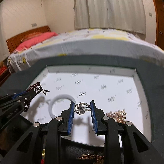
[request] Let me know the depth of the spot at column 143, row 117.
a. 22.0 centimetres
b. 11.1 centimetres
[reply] b
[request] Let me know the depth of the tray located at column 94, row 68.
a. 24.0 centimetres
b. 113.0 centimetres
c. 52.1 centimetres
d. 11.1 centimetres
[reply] a
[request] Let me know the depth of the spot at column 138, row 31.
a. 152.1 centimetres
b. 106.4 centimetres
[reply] b
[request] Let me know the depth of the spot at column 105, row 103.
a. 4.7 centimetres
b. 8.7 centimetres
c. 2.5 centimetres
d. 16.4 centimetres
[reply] d
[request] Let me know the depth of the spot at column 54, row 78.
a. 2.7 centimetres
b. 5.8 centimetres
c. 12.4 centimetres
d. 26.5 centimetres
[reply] d
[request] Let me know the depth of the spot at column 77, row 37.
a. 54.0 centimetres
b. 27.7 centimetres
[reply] a
